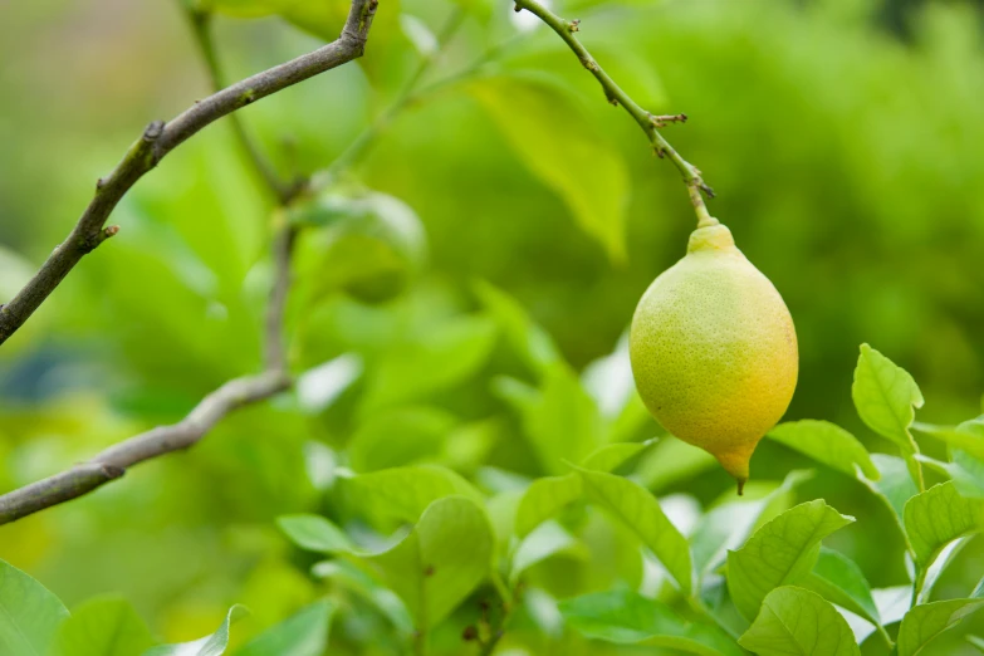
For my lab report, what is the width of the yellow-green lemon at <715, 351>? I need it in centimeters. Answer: A grasp on the yellow-green lemon at <715, 351> requires a jaw opening of about 5.5 cm.
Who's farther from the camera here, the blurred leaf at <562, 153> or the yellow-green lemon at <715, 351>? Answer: Between the blurred leaf at <562, 153> and the yellow-green lemon at <715, 351>, the one lying at greater depth is the blurred leaf.
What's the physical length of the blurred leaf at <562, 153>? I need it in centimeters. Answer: The maximum extent of the blurred leaf at <562, 153> is roughly 10.1 cm.
